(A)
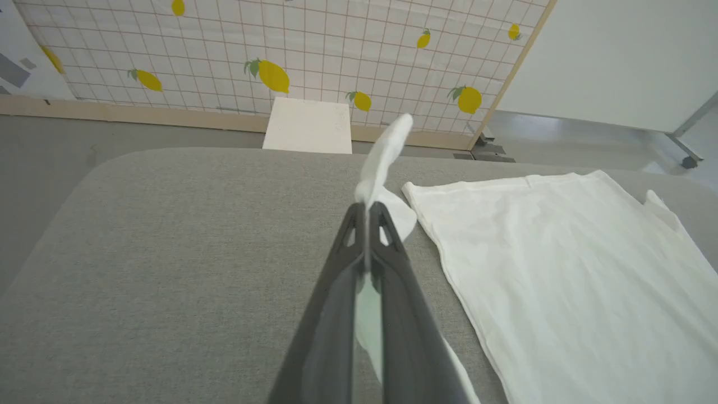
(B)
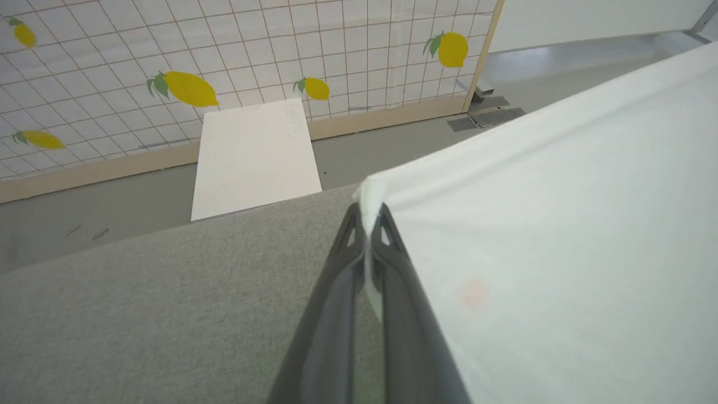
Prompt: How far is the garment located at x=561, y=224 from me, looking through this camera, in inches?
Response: About 7.3 inches

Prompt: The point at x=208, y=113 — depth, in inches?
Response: About 24.8 inches

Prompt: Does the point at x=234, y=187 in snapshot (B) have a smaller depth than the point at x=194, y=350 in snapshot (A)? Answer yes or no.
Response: No

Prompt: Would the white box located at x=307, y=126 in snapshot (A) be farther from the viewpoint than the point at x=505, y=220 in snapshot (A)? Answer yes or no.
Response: Yes

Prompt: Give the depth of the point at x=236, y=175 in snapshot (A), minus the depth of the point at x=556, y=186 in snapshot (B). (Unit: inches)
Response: 5.3 inches

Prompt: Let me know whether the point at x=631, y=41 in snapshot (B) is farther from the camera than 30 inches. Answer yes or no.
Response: Yes

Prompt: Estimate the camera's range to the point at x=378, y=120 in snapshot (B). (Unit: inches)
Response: About 30.6 inches

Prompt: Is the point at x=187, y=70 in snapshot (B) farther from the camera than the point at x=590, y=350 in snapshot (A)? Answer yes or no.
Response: Yes

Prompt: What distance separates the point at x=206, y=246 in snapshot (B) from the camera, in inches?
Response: About 7.6 inches

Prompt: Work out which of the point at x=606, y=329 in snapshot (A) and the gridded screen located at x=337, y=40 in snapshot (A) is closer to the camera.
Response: The point at x=606, y=329 in snapshot (A)

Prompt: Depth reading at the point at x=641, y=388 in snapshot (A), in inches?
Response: About 8.9 inches

